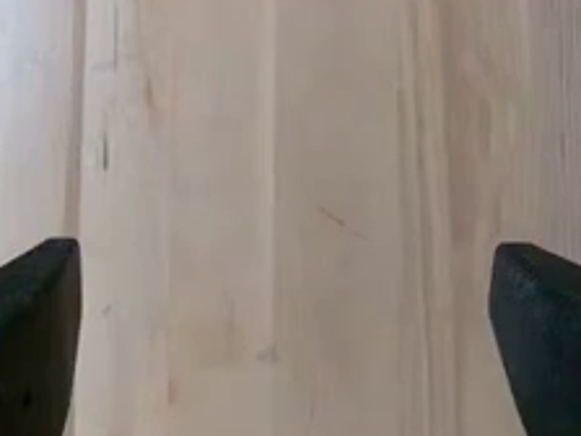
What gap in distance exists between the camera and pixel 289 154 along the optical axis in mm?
310

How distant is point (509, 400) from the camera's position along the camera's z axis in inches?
11.03

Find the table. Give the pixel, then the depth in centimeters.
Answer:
(284, 299), 31.0 centimeters

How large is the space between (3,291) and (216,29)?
9.79 inches

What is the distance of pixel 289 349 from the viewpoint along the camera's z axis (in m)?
0.309

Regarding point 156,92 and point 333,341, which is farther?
point 156,92

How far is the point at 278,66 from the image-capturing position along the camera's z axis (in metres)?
0.312

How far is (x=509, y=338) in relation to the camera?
10.7 centimetres

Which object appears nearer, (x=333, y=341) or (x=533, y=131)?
(x=533, y=131)

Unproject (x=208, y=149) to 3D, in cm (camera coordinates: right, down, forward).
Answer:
(-3.2, -2.7, 32.3)

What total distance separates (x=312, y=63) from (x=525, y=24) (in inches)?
2.94

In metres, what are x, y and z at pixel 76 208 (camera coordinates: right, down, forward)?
(-0.090, -0.004, 0.347)

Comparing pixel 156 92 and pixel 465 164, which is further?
pixel 156 92

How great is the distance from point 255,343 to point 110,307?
6.6 centimetres

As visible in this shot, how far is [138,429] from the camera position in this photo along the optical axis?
13.12 inches

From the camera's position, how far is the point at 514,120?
10.99 inches

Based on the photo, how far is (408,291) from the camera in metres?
0.293

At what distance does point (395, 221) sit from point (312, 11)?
0.271ft
